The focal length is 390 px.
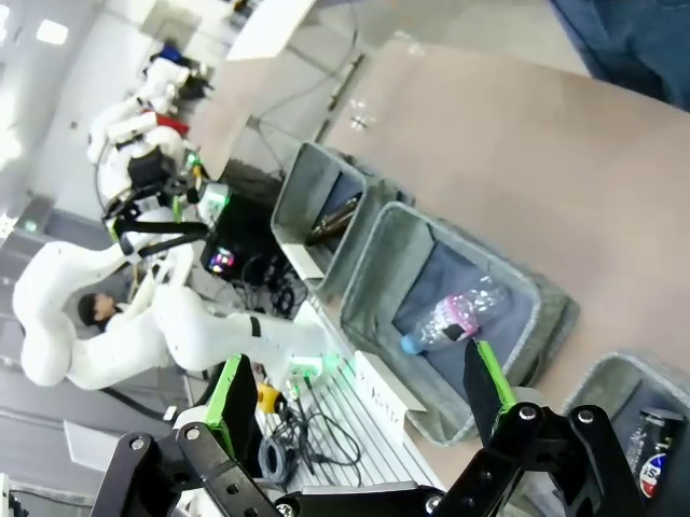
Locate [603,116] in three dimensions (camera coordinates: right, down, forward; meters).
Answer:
(0.352, -0.206, 0.429)

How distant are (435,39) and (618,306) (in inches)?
87.42

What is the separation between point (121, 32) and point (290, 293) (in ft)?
15.346

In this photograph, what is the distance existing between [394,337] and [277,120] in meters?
1.693

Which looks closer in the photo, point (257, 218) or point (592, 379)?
point (592, 379)

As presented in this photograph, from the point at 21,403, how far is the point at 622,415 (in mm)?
3885

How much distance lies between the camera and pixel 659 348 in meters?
0.323

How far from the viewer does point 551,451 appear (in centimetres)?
8.8

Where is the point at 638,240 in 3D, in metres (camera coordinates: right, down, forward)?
(0.342, -0.031, 0.368)

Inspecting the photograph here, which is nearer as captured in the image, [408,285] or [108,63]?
[408,285]

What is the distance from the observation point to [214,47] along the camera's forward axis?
191.48 inches

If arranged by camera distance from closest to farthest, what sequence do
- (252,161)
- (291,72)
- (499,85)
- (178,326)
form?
(499,85) → (178,326) → (291,72) → (252,161)

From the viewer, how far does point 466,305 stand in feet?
1.612

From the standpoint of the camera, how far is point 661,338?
323mm

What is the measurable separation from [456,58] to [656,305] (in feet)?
1.919

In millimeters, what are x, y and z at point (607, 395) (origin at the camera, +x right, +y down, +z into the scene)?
(274, 135, 332)

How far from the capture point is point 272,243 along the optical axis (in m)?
2.296

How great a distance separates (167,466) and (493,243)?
1.716 feet

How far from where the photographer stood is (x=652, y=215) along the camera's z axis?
358 mm

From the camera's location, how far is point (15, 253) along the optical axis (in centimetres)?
360.5

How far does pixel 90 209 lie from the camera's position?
5152 mm

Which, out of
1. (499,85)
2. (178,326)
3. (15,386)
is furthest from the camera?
(15,386)
